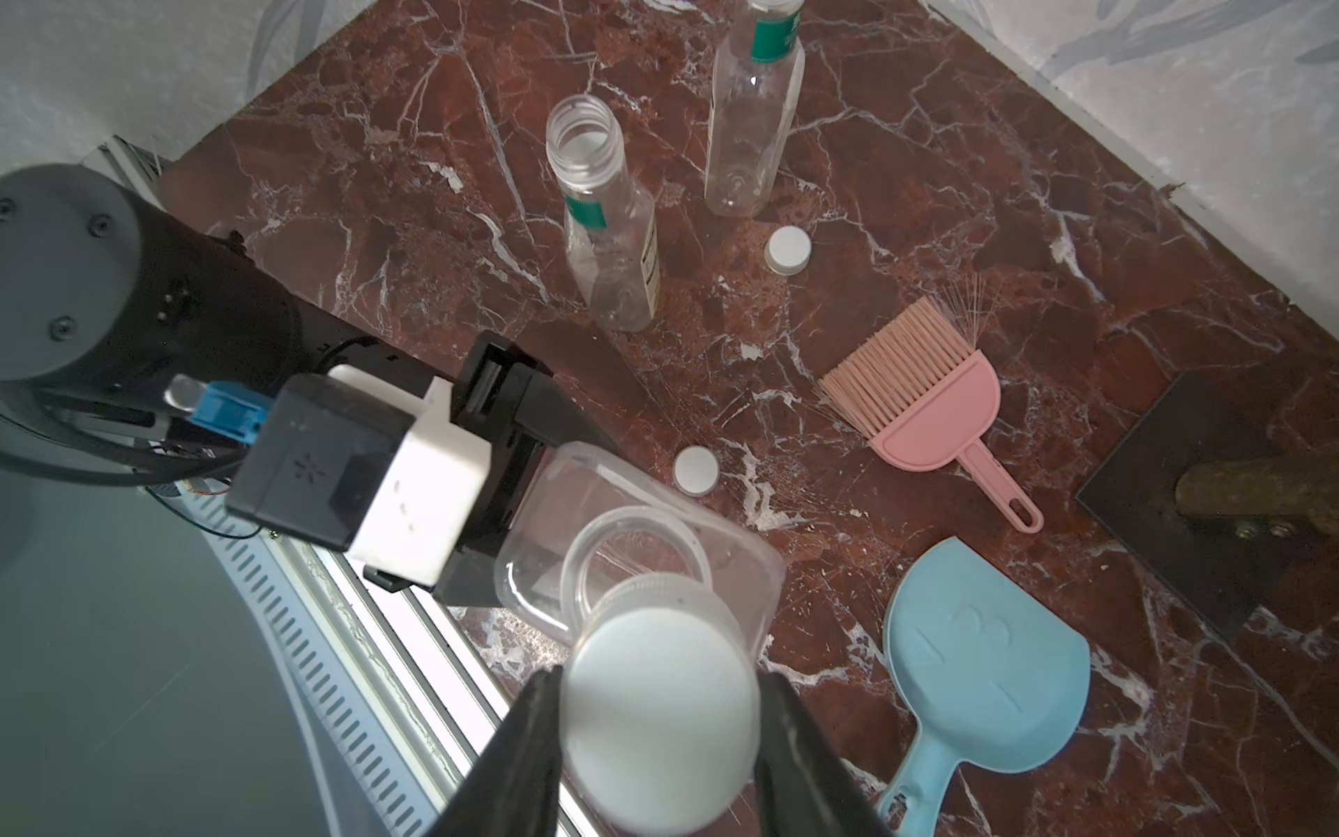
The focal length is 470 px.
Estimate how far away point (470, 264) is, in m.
0.455
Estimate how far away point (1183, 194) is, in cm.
43.7
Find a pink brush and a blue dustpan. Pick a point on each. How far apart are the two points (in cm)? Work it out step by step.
Pink brush: at (913, 388), depth ≈ 40.5 cm
Blue dustpan: at (987, 664), depth ≈ 37.1 cm
Difference in the image plane ≈ 21.0 cm
Depth difference = 40.5 − 37.1 = 3.4 cm
Total distance = √(difference in the image plane² + depth difference²) = √(21.0² + 3.4²) = 21.3 cm
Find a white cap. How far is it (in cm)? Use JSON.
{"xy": [788, 245], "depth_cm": 42.8}
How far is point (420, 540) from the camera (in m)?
0.110
